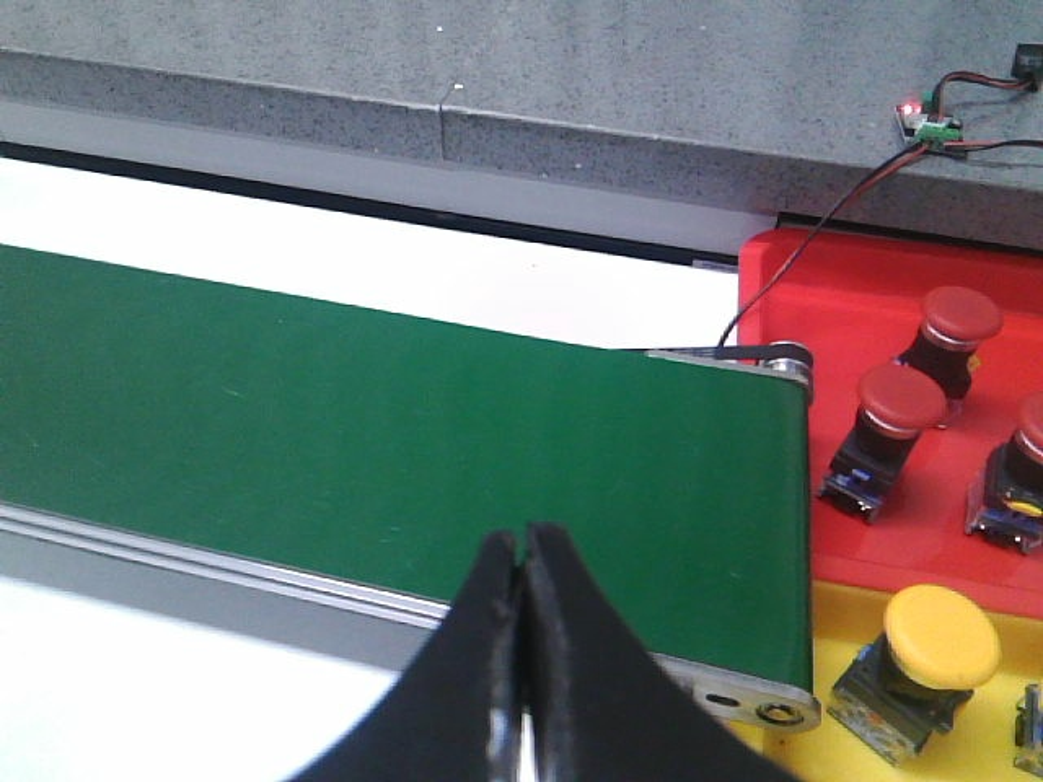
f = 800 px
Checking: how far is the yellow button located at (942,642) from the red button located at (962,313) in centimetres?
18.5 centimeters.

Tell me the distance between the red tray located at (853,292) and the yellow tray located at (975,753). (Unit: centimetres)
28.2 centimeters.

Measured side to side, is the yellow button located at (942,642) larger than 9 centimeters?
No.

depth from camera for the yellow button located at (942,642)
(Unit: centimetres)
27.9 centimeters.

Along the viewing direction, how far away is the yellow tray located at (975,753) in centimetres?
32.5 centimeters.

